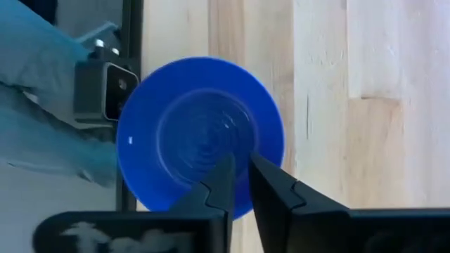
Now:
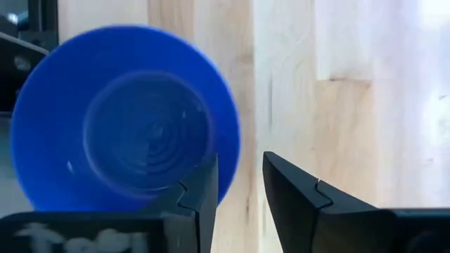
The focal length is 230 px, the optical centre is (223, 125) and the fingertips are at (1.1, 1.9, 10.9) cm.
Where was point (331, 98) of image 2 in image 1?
[362, 114]
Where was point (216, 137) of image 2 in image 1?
[261, 143]
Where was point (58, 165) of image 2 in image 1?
[141, 161]
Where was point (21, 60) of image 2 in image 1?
[122, 82]
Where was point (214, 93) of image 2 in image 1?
[263, 107]
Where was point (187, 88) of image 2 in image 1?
[239, 102]
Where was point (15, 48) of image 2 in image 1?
[119, 72]
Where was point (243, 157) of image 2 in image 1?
[285, 161]
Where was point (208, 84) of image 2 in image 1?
[258, 100]
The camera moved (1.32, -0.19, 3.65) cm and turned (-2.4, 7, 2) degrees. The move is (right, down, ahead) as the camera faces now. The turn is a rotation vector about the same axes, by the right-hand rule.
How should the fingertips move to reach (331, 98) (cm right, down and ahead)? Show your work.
Match in image 1: (362, 114)
Lens distortion: small
With the camera's turn undone = (362, 114) rotated by (2.4, -7, -2) degrees = (326, 101)
Shift in x = 326 - 331 = -5 px, too small to triangulate
Depth by eye ≈ 16.8 cm
Right of the camera = (x - centre x) × depth / focal length = (331 - 223) × 16.8 / 230 = 7.9 cm
Down from the camera = (y - centre y) × depth / focal length = (98 - 125) × 16.8 / 230 = -2.0 cm
Offset = (right, down, depth) - fingertips = (7.9, -2.0, 16.8) - (1.1, 1.9, 10.9) = (6.8, -3.9, 5.9) cm
If I closed now, would that point be between the fingertips? no
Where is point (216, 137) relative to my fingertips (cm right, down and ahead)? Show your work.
Match in image 1: (261, 143)
Lens distortion: small
With the camera's turn undone = (261, 143) rotated by (2.4, -7, -2) degrees = (233, 132)
Shift in x = 233 - 216 = 17 px
Pixels from centre = 233 - 223 = 10 px
Depth = (focal length × move right - pixels from centre × move ahead) / shift = (230 × 1.32 - 10 × 3.65) / 17 = (303.6 - 36.5) / 17 = 267.1 / 17 = 15.7 cm
Right of the camera = (x - centre x) × depth / focal length = (216 - 223) × 15.7 / 230 = -0.5 cm
Down from the camera = (y - centre y) × depth / focal length = (137 - 125) × 15.7 / 230 = 0.8 cm
Offset = (right, down, depth) - fingertips = (-0.5, 0.8, 15.7) - (1.1, 1.9, 10.9) = (-1.6, -1.1, 4.8) cm
If I closed now, would that point be between the fingertips? no
